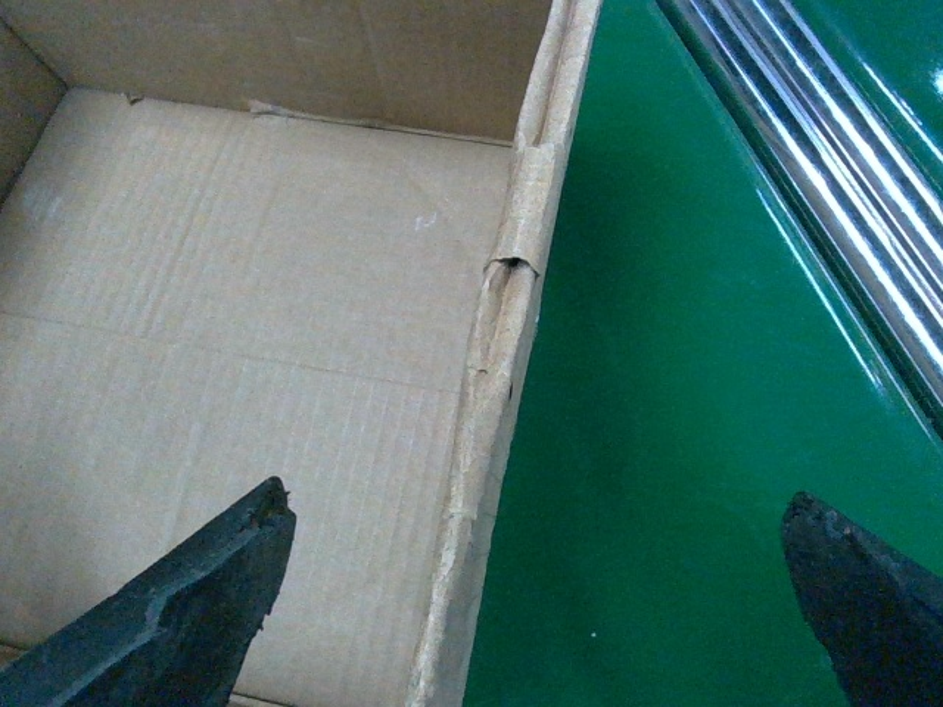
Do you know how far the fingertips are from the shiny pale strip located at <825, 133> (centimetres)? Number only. 35.9
